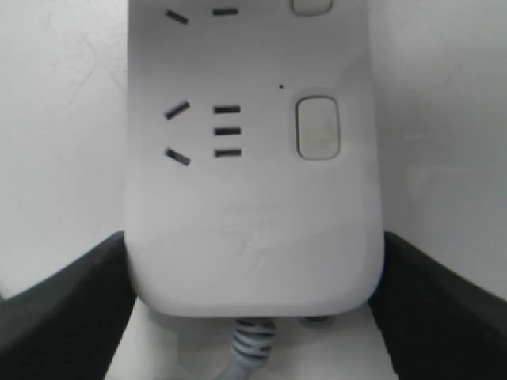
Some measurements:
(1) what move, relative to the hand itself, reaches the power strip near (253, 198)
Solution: I'd say 0.1 cm left, 2.9 cm up and 0.7 cm back.
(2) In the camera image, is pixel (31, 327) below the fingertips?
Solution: Yes.
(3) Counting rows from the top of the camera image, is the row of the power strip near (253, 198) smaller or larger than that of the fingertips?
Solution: The row number is smaller for the power strip near (253, 198).
